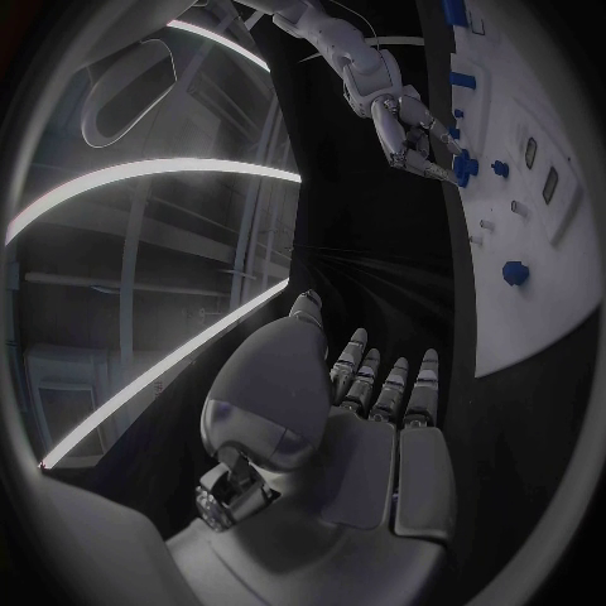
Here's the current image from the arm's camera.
Q1. Which of the point at x=215, y=311 and the point at x=162, y=186 is the camera farther from?
A1. the point at x=215, y=311

Q2. Which is nearer to us in this shot, the point at x=237, y=282 or the point at x=181, y=239?
A2. the point at x=181, y=239

Q3. From this vantage point, how far off is the point at x=258, y=169? A rough figure will do.
A3. 1.6 metres

